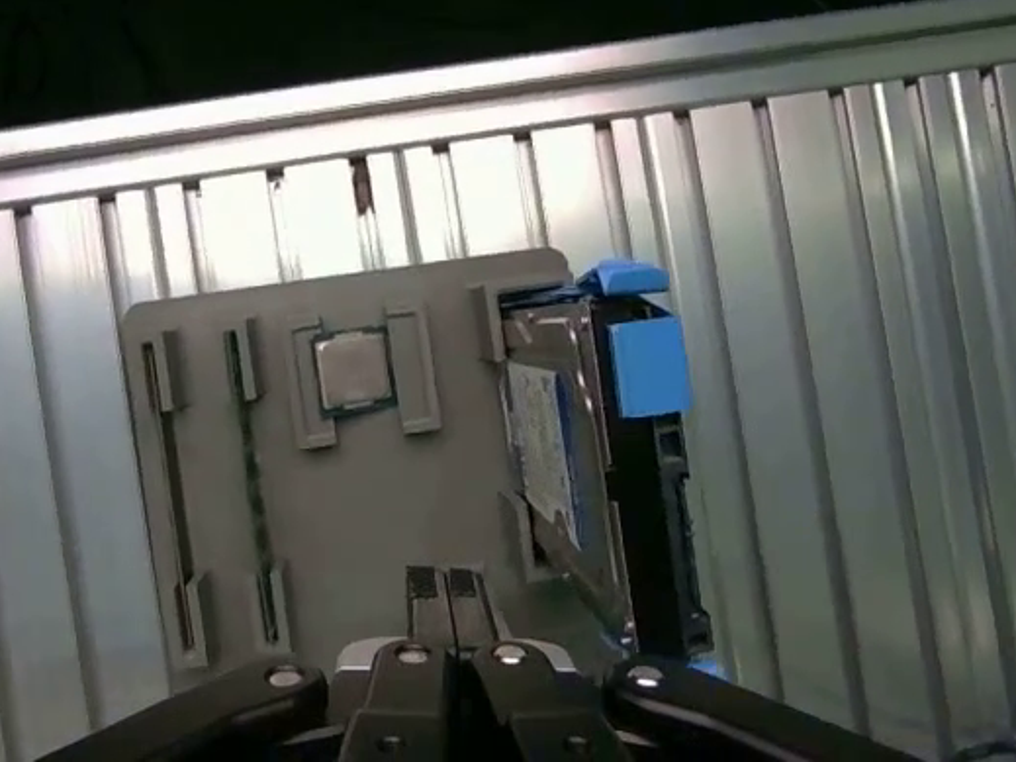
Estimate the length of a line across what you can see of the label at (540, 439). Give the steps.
Actual size ~ 6.1 cm
Edges: (533, 366), (548, 520)
Size in the image = sqrt((548 - 533)**2 + (520 - 366)**2) = 155 px
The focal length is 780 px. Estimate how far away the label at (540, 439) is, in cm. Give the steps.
Distance from the camera = focal length * actual size / size in the image = 780 * 6.1 / 155 = 30.7 cm
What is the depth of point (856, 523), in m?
0.374
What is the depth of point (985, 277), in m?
0.382
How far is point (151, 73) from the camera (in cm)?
118.3
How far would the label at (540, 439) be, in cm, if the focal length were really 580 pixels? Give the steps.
Distance from the camera = focal length * actual size / size in the image = 580 * 6.1 / 155 = 22.8 cm
